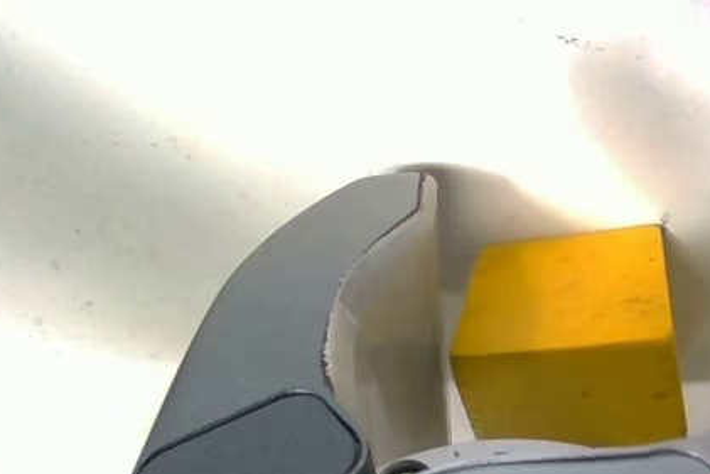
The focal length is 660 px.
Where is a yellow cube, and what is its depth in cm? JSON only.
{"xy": [565, 344], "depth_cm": 11.6}
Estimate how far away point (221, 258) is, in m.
0.18
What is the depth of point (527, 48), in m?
0.13
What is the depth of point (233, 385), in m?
0.08
